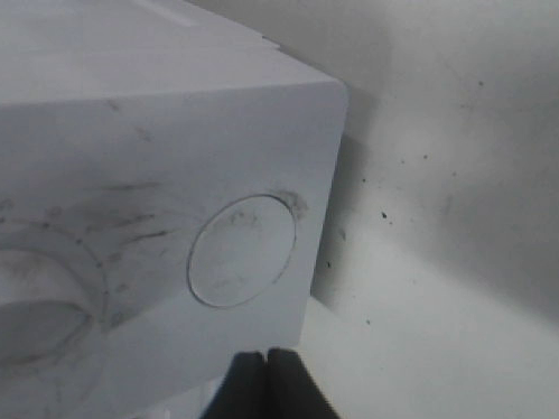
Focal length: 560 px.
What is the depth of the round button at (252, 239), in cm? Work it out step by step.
Physical size ≈ 3.4 cm
Endpoints: (196, 297), (286, 206)
Size in the image = sqrt((286 - 196)^2 + (297 - 206)^2) = 128 px
Distance = focal length * physical size / size in the image = 560 * 3.4 / 128 = 14.9 cm
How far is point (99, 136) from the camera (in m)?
0.110
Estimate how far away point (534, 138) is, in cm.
12.7
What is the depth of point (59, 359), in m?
0.110
